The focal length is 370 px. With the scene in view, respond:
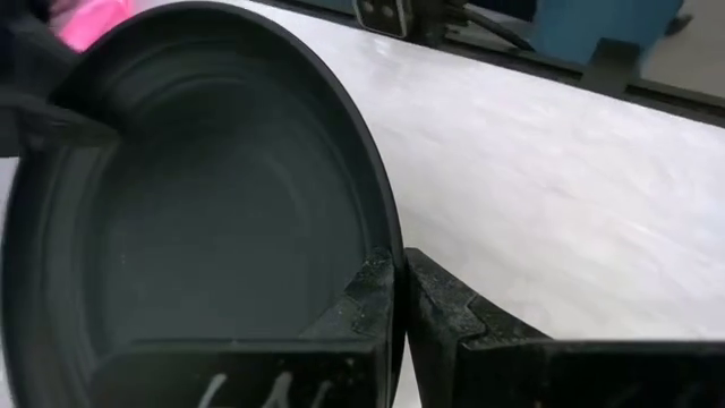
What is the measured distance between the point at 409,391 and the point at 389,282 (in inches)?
5.50

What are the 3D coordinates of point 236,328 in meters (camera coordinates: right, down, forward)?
(-0.049, 0.046, 0.138)

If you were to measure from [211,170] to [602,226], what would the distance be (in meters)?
0.19

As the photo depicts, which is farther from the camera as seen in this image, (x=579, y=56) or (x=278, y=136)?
(x=579, y=56)

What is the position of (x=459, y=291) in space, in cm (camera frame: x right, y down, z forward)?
(2.0, 1.8, 7.6)

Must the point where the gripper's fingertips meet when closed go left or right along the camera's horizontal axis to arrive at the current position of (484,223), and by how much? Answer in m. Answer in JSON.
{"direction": "right", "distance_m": 0.058}

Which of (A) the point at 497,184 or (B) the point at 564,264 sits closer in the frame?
(B) the point at 564,264

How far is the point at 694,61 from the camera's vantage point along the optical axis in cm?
20.4

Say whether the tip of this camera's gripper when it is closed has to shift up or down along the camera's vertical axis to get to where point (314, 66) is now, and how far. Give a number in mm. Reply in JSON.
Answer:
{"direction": "up", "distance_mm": 66}

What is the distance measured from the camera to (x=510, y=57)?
0.783 ft

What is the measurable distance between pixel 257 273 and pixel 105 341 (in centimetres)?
8.0

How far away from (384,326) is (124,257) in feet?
0.48

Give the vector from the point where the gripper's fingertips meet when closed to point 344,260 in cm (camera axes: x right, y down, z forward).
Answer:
(-1.7, -0.1, 1.7)

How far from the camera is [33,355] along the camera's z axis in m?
0.16

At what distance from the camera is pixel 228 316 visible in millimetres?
140

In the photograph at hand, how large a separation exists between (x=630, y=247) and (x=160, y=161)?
0.750 ft

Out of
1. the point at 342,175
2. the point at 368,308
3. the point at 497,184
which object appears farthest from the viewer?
the point at 497,184

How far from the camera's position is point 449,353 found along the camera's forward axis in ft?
0.21

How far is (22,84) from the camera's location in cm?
16.5

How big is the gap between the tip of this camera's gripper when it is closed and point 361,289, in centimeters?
3.4

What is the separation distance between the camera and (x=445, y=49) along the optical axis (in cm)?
25.6

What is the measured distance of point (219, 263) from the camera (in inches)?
5.70

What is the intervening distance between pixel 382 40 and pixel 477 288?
0.19 metres

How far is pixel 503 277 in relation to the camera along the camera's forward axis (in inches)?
7.83

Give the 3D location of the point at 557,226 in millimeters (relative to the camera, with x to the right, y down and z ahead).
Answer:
(105, 10, 199)

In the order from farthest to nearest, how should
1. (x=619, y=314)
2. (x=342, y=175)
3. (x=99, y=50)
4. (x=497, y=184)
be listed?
1. (x=497, y=184)
2. (x=619, y=314)
3. (x=99, y=50)
4. (x=342, y=175)

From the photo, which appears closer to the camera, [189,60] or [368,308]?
[368,308]
